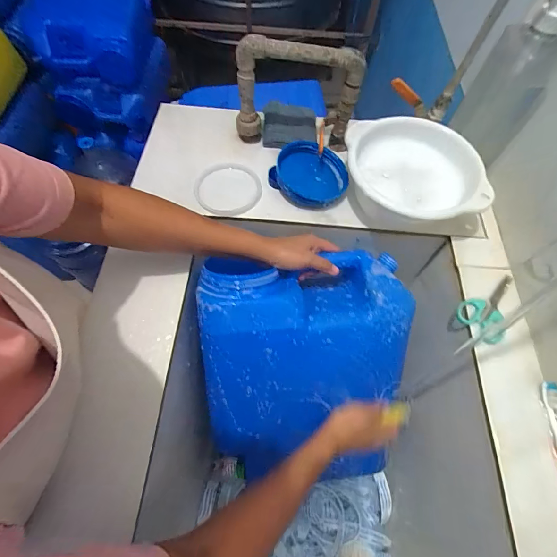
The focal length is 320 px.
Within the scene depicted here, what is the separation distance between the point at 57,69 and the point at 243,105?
37.55 inches

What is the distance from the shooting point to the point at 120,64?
1063mm

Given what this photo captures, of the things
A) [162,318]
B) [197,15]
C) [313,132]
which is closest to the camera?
[162,318]

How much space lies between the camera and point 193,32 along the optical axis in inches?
60.90

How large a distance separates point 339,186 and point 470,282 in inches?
10.41

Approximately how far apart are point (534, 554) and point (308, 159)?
1.961 ft

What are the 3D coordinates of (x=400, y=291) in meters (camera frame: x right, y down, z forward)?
(0.178, 0.020, 0.467)

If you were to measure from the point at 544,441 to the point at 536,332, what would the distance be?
0.14 metres

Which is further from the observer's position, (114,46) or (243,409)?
(114,46)

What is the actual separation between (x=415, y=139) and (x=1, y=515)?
2.143 feet

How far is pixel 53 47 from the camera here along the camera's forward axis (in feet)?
3.37

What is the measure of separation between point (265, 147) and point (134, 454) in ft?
1.73

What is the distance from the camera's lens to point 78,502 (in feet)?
1.08

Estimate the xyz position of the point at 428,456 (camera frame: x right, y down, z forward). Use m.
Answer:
(0.272, 0.322, 0.577)

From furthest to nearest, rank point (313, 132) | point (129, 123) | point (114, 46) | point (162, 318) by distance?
point (129, 123) > point (114, 46) > point (313, 132) > point (162, 318)

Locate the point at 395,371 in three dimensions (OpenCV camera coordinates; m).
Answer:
(0.179, 0.143, 0.487)

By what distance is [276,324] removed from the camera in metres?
0.43

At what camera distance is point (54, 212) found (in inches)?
11.70

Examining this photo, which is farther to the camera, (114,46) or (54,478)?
(114,46)

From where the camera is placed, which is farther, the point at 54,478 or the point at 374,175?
the point at 374,175

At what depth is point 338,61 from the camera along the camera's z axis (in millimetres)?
480

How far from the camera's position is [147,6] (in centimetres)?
114.6

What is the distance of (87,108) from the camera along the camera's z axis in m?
1.19
